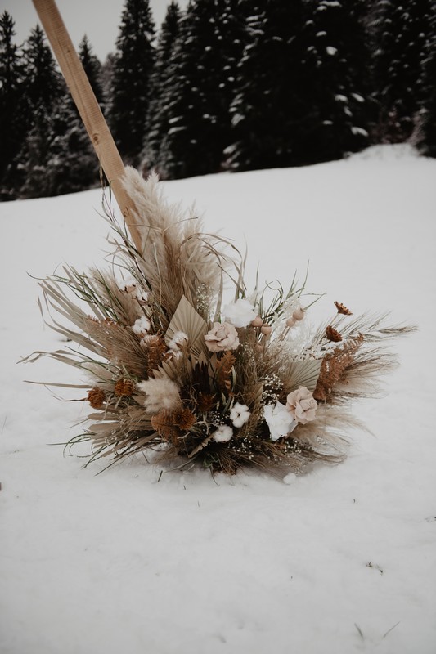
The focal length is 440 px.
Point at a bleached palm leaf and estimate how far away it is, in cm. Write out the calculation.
Position in the image: (188, 326)
Edge pixels: (178, 303), (200, 355)
Size in the image = sqrt((200 - 178)**2 + (355 - 303)**2) = 56 px
True size ~ 15.1 cm
Distance from the camera = focal length * true size / size in the image = 440 * 15.1 / 56 = 118.6 cm
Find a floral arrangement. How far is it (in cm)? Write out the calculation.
Position in the image: (207, 351)
Edge pixels: (43, 282), (354, 419)
Size in the image = sqrt((354 - 43)**2 + (419 - 282)**2) = 340 px
True size ~ 96.1 cm
Distance from the camera = focal length * true size / size in the image = 440 * 96.1 / 340 = 124.4 cm
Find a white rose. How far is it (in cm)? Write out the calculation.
Position in the image: (278, 420)
Edge pixels: (271, 404), (285, 435)
Size in the image = sqrt((285 - 271)**2 + (435 - 404)**2) = 34 px
True size ~ 9.0 cm
Distance from the camera = focal length * true size / size in the image = 440 * 9.0 / 34 = 116.5 cm
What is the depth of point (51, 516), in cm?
104.0
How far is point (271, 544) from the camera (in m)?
0.97
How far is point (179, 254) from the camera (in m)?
1.24
